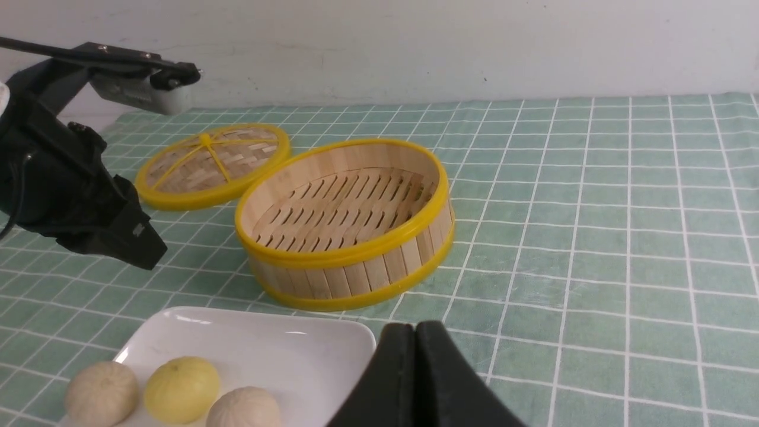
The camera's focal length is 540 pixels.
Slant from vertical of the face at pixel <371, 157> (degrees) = 7
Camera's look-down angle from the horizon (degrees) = 33
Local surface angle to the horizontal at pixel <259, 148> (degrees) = 10
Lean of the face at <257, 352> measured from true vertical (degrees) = 81
